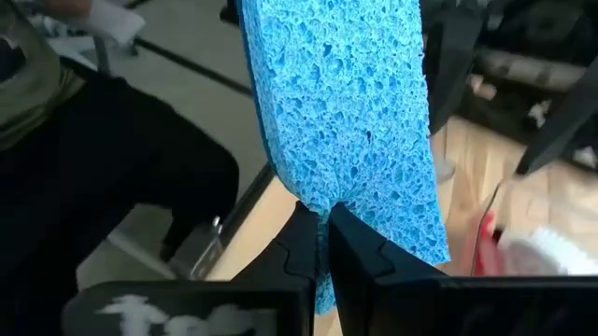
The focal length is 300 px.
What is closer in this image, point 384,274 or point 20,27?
point 384,274

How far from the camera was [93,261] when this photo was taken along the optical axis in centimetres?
101.7

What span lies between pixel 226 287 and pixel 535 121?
0.646m

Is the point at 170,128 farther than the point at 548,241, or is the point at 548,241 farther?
the point at 170,128

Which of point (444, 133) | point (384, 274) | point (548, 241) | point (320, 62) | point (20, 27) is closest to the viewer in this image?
point (384, 274)

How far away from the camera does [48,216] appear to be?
52.2 centimetres

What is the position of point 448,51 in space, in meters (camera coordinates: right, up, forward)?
(0.083, 0.063, 0.166)

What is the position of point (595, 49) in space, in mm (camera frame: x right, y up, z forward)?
(148, 57, 150)

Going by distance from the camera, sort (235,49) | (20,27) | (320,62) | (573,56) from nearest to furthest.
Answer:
(320,62), (573,56), (20,27), (235,49)

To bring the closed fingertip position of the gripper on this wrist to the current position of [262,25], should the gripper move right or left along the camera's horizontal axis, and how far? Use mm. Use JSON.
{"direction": "left", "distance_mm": 22}

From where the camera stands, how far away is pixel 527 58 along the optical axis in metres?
0.170

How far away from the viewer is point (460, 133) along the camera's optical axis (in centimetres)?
50.6

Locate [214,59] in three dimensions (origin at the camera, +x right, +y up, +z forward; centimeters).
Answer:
(-48.7, 62.3, 177.5)

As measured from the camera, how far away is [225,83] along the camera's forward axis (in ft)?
5.460

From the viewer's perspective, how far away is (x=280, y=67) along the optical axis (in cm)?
10.4

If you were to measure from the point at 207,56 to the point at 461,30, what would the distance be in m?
1.822

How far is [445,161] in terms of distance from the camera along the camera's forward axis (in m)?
0.465

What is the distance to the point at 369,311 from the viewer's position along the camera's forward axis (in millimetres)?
62

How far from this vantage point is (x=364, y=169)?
0.390 ft

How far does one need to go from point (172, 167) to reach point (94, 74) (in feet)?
1.053

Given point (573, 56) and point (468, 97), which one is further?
point (468, 97)

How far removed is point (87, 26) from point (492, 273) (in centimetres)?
91.9

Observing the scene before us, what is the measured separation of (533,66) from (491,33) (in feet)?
0.097

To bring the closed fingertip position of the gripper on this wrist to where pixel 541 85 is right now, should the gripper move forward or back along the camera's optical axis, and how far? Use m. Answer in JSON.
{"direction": "forward", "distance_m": 0.059}

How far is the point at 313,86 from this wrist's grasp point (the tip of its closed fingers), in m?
0.047

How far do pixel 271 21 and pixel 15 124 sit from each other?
666mm

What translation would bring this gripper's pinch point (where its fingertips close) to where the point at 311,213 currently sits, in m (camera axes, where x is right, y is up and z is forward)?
(-0.006, 0.004, -0.015)
